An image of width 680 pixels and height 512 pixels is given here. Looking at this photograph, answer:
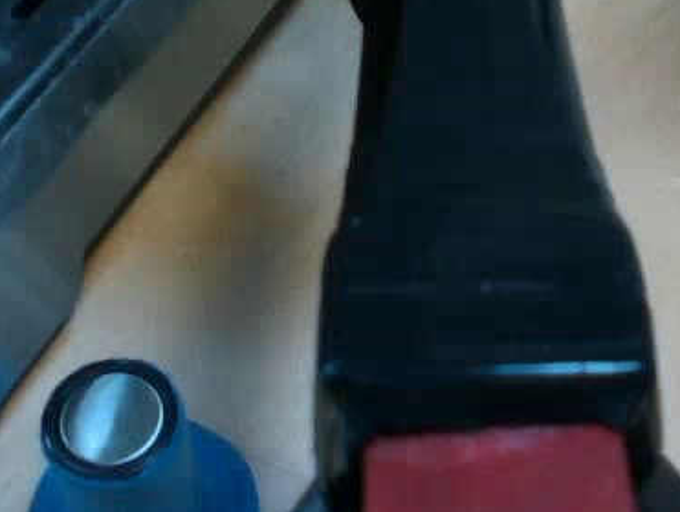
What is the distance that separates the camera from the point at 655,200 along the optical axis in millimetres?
321

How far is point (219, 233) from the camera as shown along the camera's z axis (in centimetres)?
30.9

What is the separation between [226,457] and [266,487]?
0.016 metres

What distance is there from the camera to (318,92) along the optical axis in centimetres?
33.6

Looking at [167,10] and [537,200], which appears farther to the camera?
[167,10]

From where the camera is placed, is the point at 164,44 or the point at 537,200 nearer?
the point at 537,200

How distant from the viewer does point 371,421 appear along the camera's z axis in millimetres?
79

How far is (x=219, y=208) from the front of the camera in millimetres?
314

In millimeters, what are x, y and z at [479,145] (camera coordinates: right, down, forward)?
(12, -10, 96)

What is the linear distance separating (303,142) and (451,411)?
252 millimetres

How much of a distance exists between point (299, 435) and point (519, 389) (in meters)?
0.204

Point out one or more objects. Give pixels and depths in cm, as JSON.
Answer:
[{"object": "holder", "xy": [473, 169], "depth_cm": 9.4}]

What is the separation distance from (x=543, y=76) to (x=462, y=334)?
0.033 metres

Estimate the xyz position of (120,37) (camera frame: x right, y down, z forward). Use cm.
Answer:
(-5.2, -5.2, 27.2)

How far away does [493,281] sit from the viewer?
0.278 feet

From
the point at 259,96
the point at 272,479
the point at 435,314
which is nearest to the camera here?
the point at 435,314

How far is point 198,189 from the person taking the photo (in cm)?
31.6

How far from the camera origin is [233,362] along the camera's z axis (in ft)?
0.948
